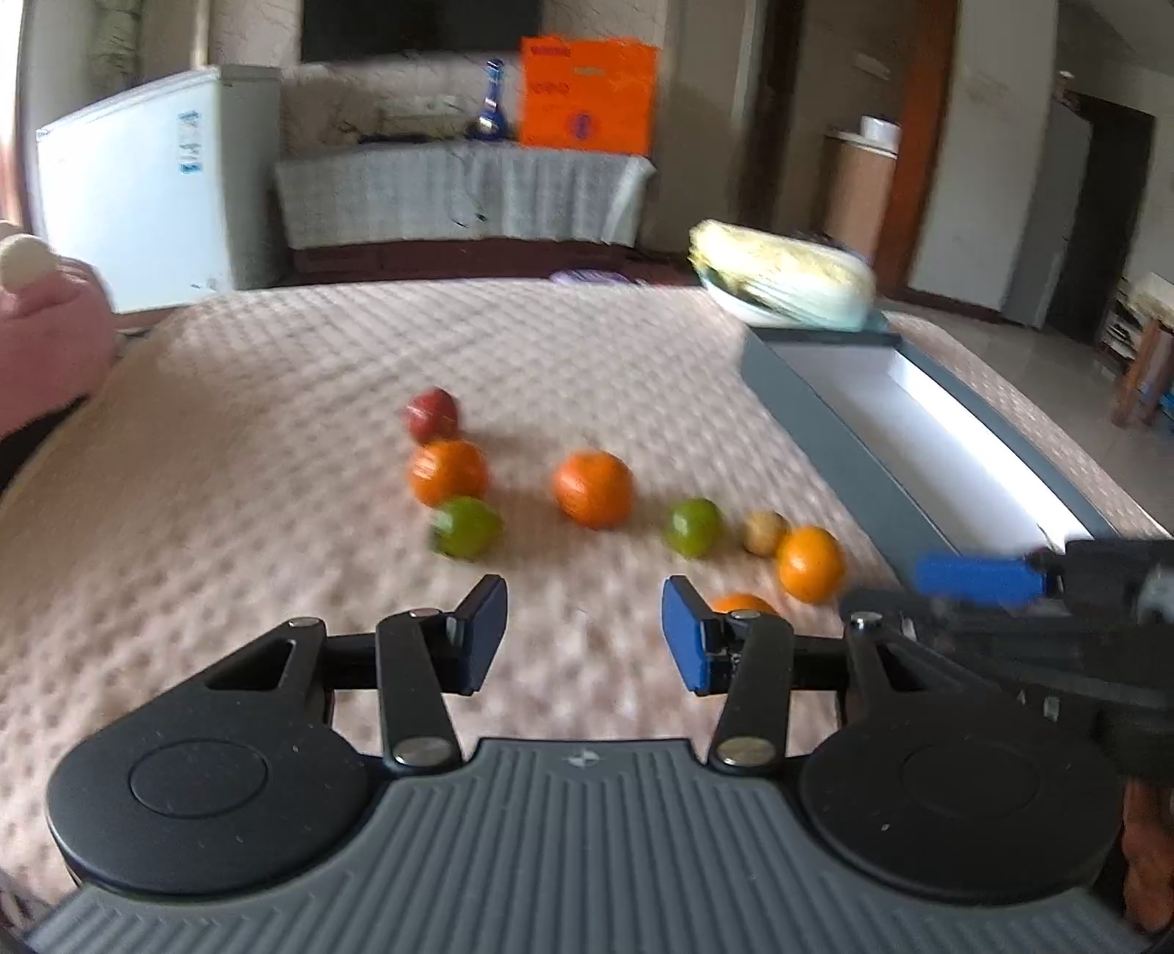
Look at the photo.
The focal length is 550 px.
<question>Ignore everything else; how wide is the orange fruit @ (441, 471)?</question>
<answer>About 38mm</answer>
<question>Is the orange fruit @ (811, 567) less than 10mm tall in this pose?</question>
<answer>No</answer>
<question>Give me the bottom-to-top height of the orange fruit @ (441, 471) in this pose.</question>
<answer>About 33mm</answer>
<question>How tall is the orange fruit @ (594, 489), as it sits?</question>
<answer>About 29mm</answer>
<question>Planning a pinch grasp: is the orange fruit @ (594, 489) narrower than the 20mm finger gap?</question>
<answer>No</answer>
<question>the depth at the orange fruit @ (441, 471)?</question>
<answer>About 249mm</answer>
